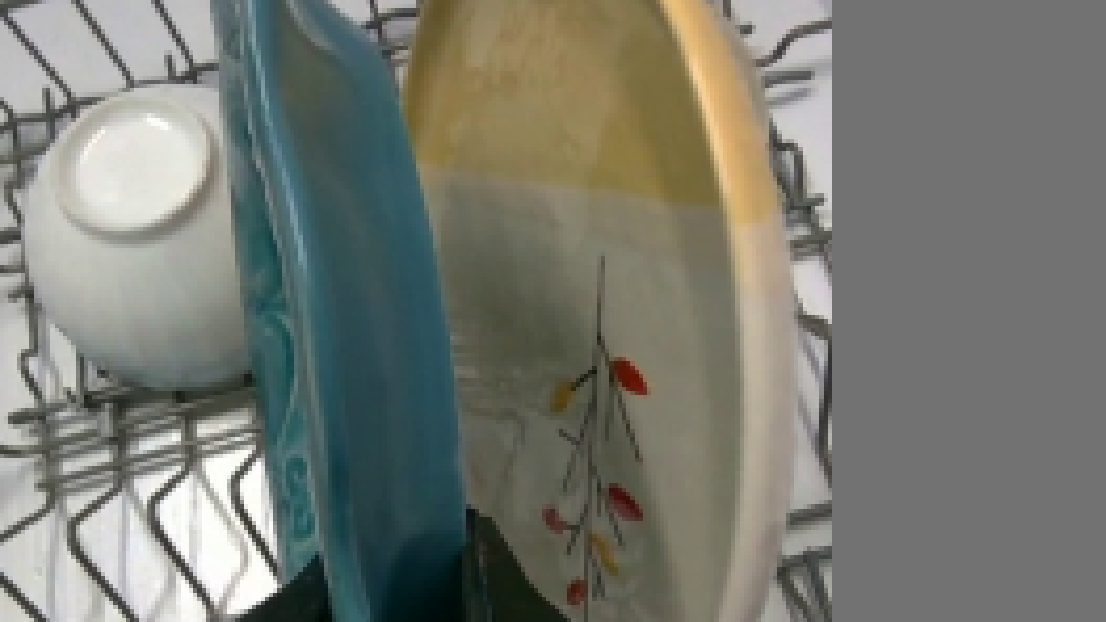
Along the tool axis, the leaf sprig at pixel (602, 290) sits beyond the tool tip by 4.9 centimeters.
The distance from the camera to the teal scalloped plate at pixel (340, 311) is 9.2 centimeters.
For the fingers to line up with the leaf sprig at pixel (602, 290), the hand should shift 3.6 centimeters to the right.
